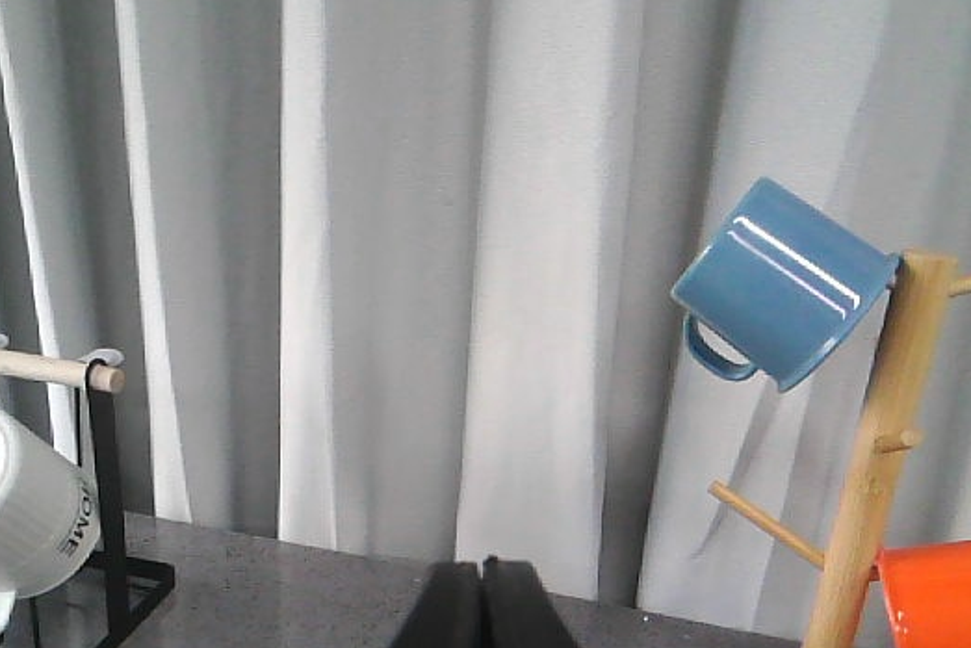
Q1. How wide is the cup located at <782, 281>, so I know how far to open the claw, in m?
A1. I'd say 0.066 meters.

